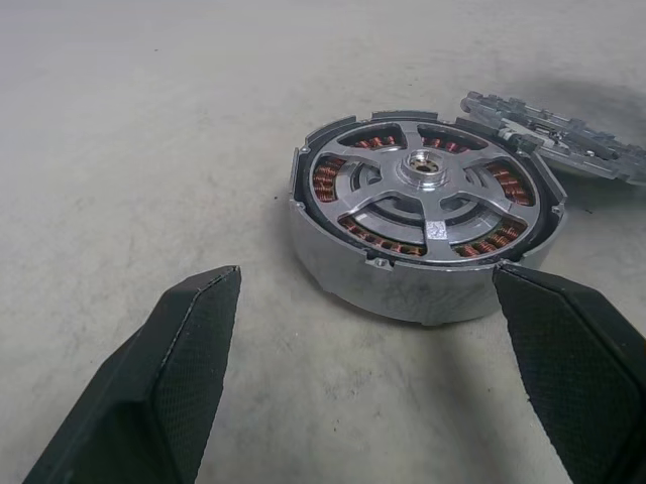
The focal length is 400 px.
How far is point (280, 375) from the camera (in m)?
0.11
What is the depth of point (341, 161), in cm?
14.0
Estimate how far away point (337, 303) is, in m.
0.13
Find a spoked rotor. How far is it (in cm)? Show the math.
Position in the image: (424, 192)
Edges: (291, 187), (546, 245)
Apparent size = √((546 - 291)² + (245 - 187)²) = 262 px
True size ≈ 7.8 cm
Distance from the camera = focal length × true size / apparent size = 400 × 7.8 / 262 = 11.9 cm
